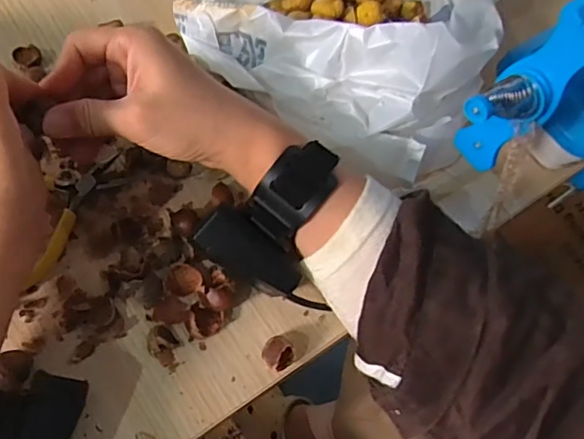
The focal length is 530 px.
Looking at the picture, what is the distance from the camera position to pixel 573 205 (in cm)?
109.7

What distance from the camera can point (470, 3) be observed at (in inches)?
17.41

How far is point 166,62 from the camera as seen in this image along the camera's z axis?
301 mm

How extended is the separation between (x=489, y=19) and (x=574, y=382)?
28.0 cm

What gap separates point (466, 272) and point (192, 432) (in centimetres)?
18.1

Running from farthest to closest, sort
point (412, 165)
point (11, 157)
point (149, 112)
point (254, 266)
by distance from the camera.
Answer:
1. point (412, 165)
2. point (254, 266)
3. point (149, 112)
4. point (11, 157)

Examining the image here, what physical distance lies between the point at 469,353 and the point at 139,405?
0.189 m

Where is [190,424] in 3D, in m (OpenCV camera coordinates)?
(-0.061, 0.122, 0.304)

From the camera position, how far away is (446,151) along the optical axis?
41.3 cm

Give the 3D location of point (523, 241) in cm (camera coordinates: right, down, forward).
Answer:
(50.1, 5.0, 125.2)

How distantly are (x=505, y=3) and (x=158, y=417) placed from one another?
519mm

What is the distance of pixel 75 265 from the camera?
339 millimetres

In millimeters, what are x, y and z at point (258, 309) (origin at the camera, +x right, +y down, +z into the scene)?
(-23, 59, 346)

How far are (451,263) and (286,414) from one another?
641 mm

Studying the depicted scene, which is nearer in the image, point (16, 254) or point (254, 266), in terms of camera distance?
point (16, 254)

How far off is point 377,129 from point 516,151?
0.275ft

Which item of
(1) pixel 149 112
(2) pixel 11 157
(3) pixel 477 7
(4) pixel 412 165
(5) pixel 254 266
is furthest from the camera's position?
(3) pixel 477 7

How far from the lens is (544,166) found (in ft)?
1.454

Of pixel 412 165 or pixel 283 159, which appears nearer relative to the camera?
pixel 283 159

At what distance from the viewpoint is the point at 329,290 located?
332 mm

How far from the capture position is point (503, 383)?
11.38 inches

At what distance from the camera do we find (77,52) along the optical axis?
0.300 metres

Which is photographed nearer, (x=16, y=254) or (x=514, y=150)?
(x=16, y=254)
